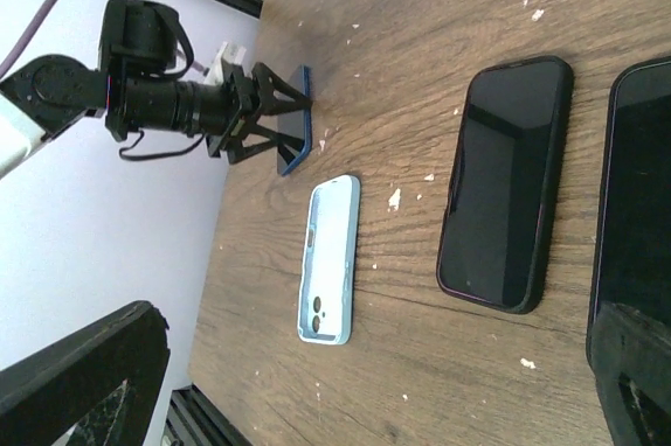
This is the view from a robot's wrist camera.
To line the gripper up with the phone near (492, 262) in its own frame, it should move 7cm right and 9cm down.
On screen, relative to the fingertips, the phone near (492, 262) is higher.
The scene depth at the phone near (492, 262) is 26cm.
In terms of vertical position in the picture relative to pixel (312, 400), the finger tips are further up.
